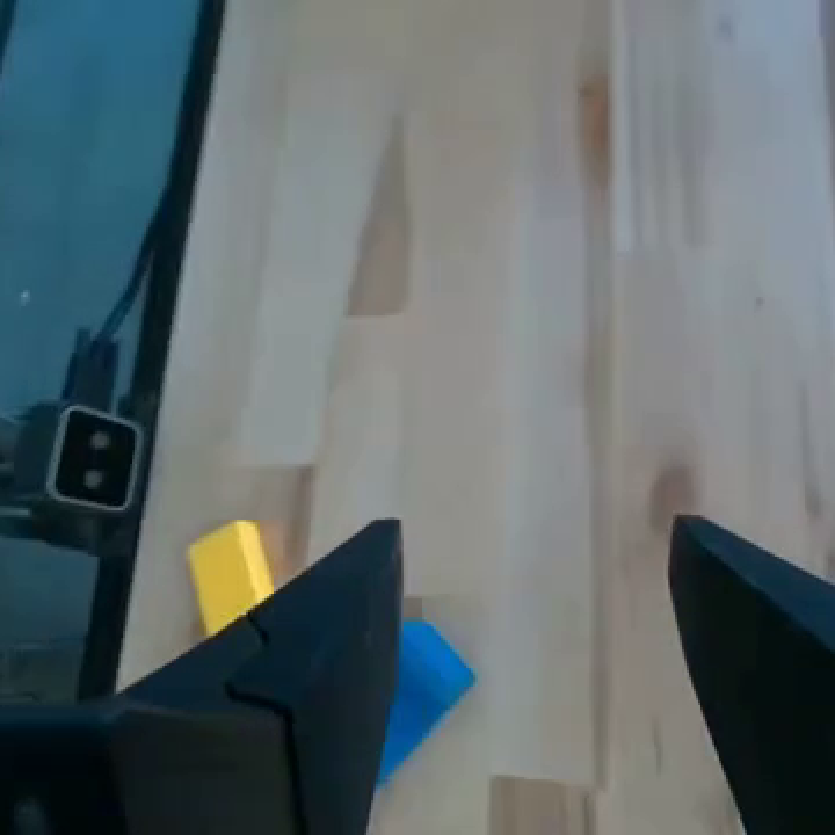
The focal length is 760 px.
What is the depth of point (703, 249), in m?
0.30
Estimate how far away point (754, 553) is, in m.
0.09
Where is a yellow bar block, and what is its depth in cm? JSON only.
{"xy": [230, 564], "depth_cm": 32.5}
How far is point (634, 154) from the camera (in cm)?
32.7
